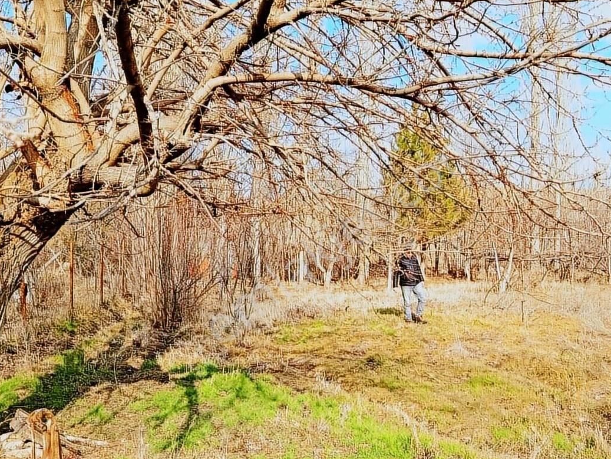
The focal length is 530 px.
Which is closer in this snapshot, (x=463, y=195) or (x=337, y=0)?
(x=337, y=0)

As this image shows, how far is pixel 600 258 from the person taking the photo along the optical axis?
9.71ft

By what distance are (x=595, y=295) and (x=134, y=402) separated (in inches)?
418

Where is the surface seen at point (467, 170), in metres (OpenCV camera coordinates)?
(1.12, -0.41, 3.54)

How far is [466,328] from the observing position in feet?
35.5

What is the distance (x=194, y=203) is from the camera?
19.8 feet

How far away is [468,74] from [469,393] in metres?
4.59

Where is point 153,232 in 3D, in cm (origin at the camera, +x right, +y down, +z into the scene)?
(-290, 6, 1047)

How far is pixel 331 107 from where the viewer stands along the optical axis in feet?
13.3

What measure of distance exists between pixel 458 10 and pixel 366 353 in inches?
274

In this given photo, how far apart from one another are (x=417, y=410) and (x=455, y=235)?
3.16 metres

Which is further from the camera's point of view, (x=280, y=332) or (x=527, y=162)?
(x=280, y=332)

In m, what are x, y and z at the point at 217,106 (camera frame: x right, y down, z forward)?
(-0.69, -0.97, 4.29)

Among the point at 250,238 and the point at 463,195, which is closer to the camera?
the point at 463,195

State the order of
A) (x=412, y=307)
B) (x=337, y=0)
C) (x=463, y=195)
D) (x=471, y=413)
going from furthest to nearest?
(x=412, y=307)
(x=471, y=413)
(x=463, y=195)
(x=337, y=0)

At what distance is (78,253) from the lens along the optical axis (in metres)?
14.0

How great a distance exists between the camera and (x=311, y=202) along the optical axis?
3.72m

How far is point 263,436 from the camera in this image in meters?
4.99

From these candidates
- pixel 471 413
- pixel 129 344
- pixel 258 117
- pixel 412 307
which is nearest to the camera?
pixel 258 117

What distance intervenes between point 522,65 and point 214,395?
5.02 metres

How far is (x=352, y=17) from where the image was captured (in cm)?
336

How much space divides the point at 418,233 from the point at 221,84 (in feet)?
5.39

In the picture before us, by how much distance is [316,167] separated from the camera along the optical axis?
438 cm
